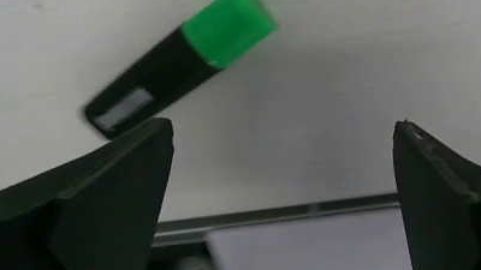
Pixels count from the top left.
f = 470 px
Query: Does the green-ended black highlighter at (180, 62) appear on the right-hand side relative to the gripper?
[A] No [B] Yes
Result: A
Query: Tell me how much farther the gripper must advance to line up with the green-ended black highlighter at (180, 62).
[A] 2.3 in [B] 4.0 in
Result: A
